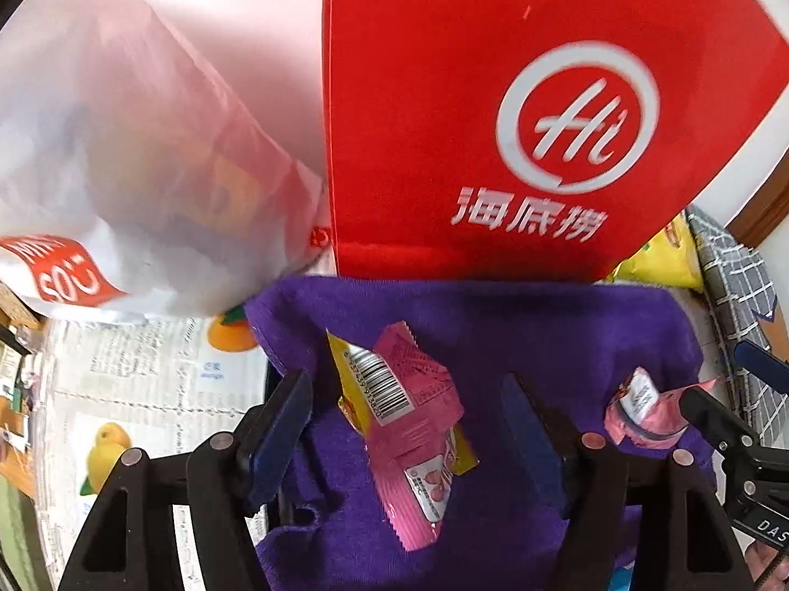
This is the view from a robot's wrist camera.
If the image were cropped to keep only x < width / 2, would the part of the red paper bag at pixel (538, 82) be cut out?
A: yes B: no
A
If a crop mistakenly cut the part of the red paper bag at pixel (538, 82) out of the photo, which half was kept, right or left?
A: right B: left
B
